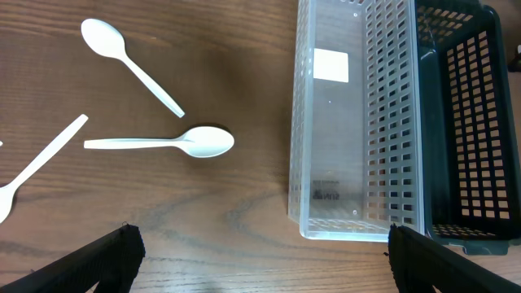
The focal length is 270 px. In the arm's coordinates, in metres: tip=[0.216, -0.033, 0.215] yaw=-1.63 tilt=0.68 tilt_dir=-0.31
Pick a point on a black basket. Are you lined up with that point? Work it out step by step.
Black basket: pixel (470, 159)
Spot straight below the gripper: (223, 212)
Error right in the picture ≈ 0.319 m
Error up in the picture ≈ 0.067 m
Picture right, in the arm's axes = (cos(yaw), sin(yaw)) = (cos(-1.63), sin(-1.63)) = (-0.059, -0.998)
Picture up, in the arm's axes = (-sin(yaw), cos(yaw)) = (0.998, -0.059)
Move = error right × picture right + error up × picture up = 0.319 × (-0.059, -0.998) + 0.067 × (0.998, -0.059) = (0.048, -0.322) m
Target = tip + move = (0.216, -0.033) + (0.048, -0.322) = (0.264, -0.355) m
Length of the move = √(0.048² + (-0.322)²) = 0.326 m
Lined up (within 0.02 m)? 0.326 ≥ 0.02, so no
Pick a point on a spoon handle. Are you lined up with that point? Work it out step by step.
Spoon handle: pixel (156, 89)
Spot straight below the gripper: (223, 212)
Error right in the picture ≈ -0.086 m
Error up in the picture ≈ 0.144 m
Picture right, in the arm's axes = (cos(yaw), sin(yaw)) = (cos(-1.63), sin(-1.63)) = (-0.059, -0.998)
Picture up, in the arm's axes = (-sin(yaw), cos(yaw)) = (0.998, -0.059)
Move = error right × picture right + error up × picture up = -0.086 × (-0.059, -0.998) + 0.144 × (0.998, -0.059) = (0.149, 0.077) m
Target = tip + move = (0.216, -0.033) + (0.149, 0.077) = (0.365, 0.044) m
Length of the move = √(0.149² + 0.077²) = 0.168 m
Lined up (within 0.02 m)? 0.168 ≥ 0.02, so no
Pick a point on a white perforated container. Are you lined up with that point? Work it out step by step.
White perforated container: pixel (355, 168)
Spot straight below the gripper: (223, 212)
Error right in the picture ≈ 0.173 m
Error up in the picture ≈ 0.057 m
Picture right, in the arm's axes = (cos(yaw), sin(yaw)) = (cos(-1.63), sin(-1.63)) = (-0.059, -0.998)
Picture up, in the arm's axes = (-sin(yaw), cos(yaw)) = (0.998, -0.059)
Move = error right × picture right + error up × picture up = 0.173 × (-0.059, -0.998) + 0.057 × (0.998, -0.059) = (0.047, -0.176) m
Target = tip + move = (0.216, -0.033) + (0.047, -0.176) = (0.263, -0.209) m
Length of the move = √(0.047² + (-0.176)²) = 0.182 m
Lined up (within 0.02 m)? 0.182 ≥ 0.02, so no
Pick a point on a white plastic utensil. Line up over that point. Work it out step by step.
White plastic utensil: pixel (207, 142)
Spot straight below the gripper: (223, 212)
Error right in the picture ≈ -0.022 m
Error up in the picture ≈ 0.082 m
Picture right, in the arm's axes = (cos(yaw), sin(yaw)) = (cos(-1.63), sin(-1.63)) = (-0.059, -0.998)
Picture up, in the arm's axes = (-sin(yaw), cos(yaw)) = (0.998, -0.059)
Move = error right × picture right + error up × picture up = -0.022 × (-0.059, -0.998) + 0.082 × (0.998, -0.059) = (0.083, 0.017) m
Target = tip + move = (0.216, -0.033) + (0.083, 0.017) = (0.299, -0.016) m
Length of the move = √(0.083² + 0.017²) = 0.085 m
Lined up before moving (within 0.02 m)? 0.085 ≥ 0.02, so no
